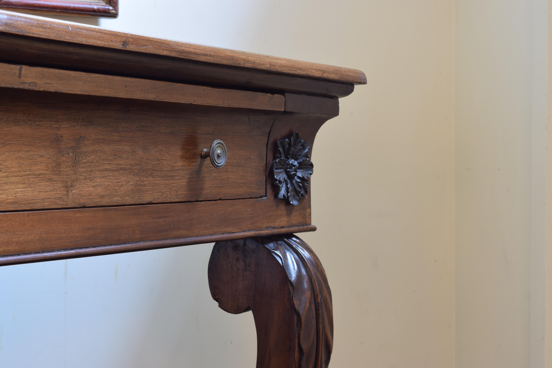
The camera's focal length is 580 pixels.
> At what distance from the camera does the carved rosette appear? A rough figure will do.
69 cm
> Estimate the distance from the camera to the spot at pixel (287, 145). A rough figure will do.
69 cm
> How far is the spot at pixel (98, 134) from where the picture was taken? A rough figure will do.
55 cm
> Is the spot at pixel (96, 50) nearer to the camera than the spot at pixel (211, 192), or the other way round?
the spot at pixel (96, 50)
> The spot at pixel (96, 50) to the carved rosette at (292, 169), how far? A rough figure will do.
27 cm
